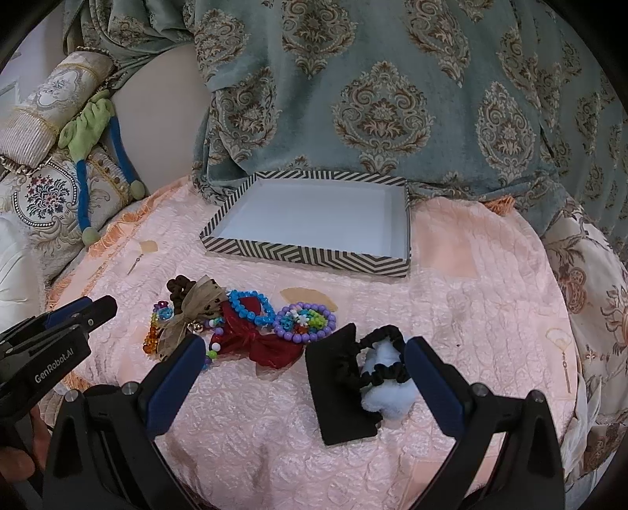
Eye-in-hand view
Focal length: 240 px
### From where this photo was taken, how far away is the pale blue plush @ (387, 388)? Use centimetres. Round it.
It's roughly 16cm from the lens.

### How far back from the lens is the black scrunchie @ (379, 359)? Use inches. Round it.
About 7in from the camera.

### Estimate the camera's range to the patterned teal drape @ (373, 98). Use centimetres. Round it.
About 39cm from the camera.

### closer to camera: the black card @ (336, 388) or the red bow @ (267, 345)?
The black card is closest.

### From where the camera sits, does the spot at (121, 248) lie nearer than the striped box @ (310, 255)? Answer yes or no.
no

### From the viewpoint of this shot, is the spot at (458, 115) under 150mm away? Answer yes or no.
no

